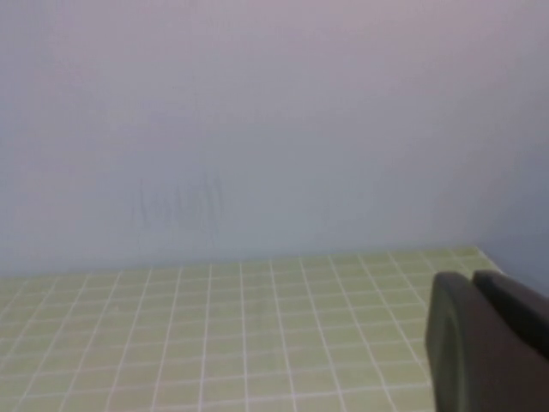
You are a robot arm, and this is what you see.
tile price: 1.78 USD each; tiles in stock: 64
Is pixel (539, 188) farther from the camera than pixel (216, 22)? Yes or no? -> yes
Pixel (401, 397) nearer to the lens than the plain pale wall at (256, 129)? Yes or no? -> yes
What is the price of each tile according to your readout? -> Each tile costs 1.78 USD.
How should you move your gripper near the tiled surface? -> Slowly, without scraping it
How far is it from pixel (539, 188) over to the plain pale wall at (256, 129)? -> 46.2 centimeters
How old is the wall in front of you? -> Can't tell from the photo
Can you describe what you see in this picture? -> I see a pale, plain wall above a greenish surface marked with a grid of light lines, with a dark, blurry shape at the lower right.
